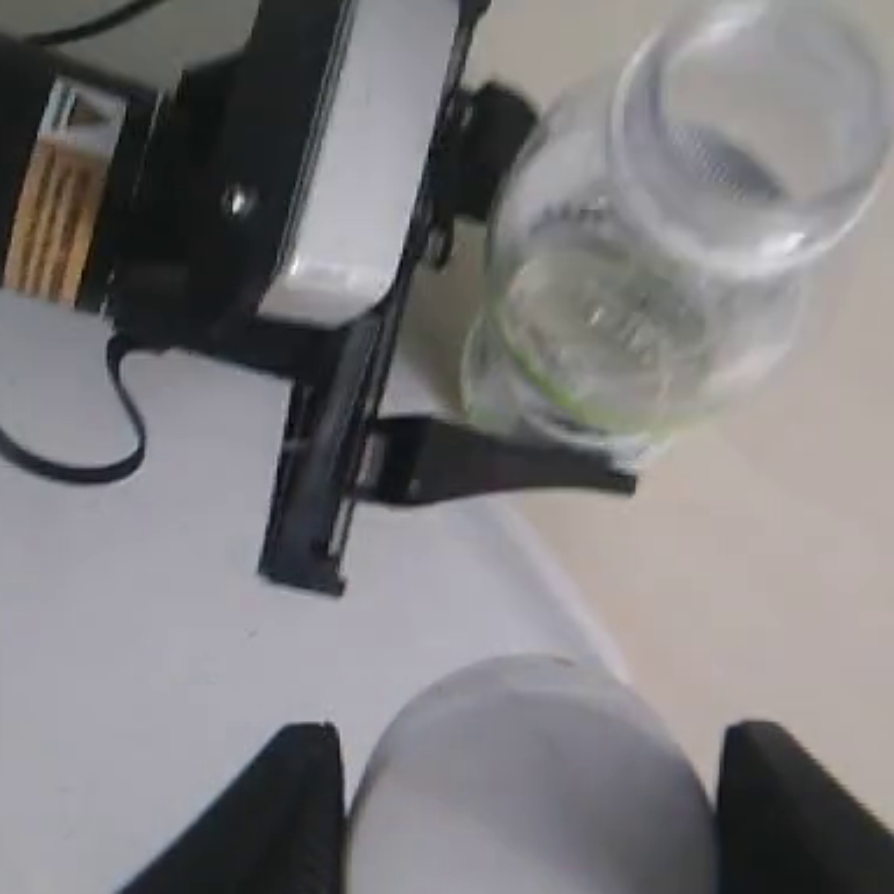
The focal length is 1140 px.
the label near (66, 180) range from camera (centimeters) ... 23
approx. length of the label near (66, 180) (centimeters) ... 4
